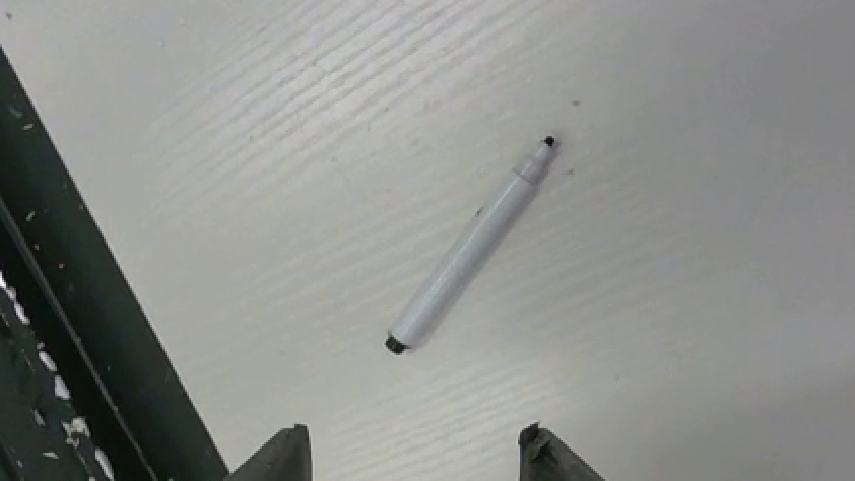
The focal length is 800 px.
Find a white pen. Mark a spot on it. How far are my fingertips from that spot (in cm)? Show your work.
Where the fingertips would meet: pixel (414, 439), depth ≈ 14.9 cm
White pen: pixel (494, 220), depth ≈ 25.2 cm
Ahead = object depth - fingertip depth = 25.2 - 14.9 = 10.3 cm
Right of the fingertips ≈ 2.4 cm
Down from the fingertips ≈ -5.8 cm
Straight-line distance = sqrt(ahead^2 + right^2 + down^2) = sqrt(10.3^2 + 2.4^2 + (-5.8)^2) = 12.1 cm
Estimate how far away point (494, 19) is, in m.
0.242
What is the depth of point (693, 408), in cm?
24.9
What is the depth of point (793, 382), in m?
0.240
